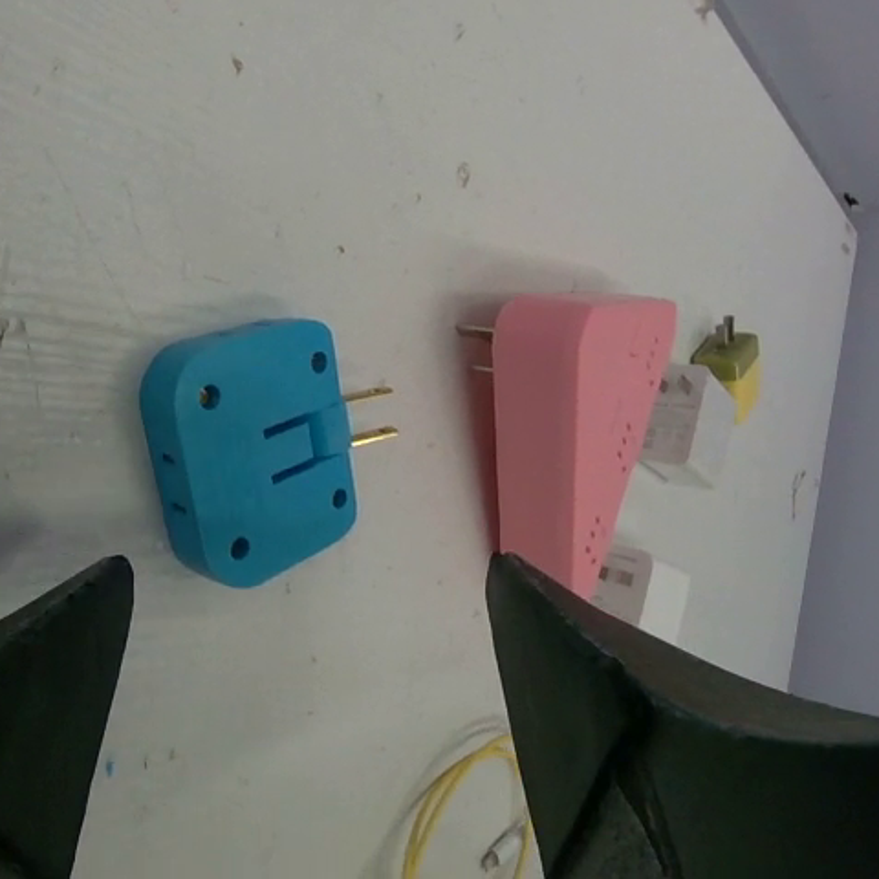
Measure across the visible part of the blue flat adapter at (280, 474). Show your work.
True span ≈ 6.5 cm
Edge pixels: (248, 325), (299, 561)
Span in the image = √((299 - 248)² + (561 - 325)²) = 241 px
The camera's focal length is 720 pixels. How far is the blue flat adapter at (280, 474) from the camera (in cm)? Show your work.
Distance from the camera = focal length × true span / span in the image = 720 × 6.5 / 241 = 19.4 cm
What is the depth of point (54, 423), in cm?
15.9
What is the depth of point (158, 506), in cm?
18.0
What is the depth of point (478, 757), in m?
0.30
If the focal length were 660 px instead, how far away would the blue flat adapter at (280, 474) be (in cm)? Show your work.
Distance from the camera = focal length × true span / span in the image = 660 × 6.5 / 241 = 17.8 cm
